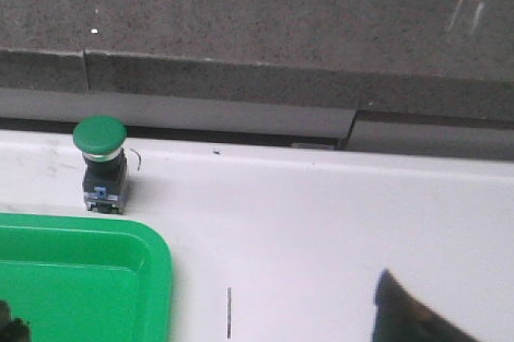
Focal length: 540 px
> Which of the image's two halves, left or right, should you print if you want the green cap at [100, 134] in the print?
left
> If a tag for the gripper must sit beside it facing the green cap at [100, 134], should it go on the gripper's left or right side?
left
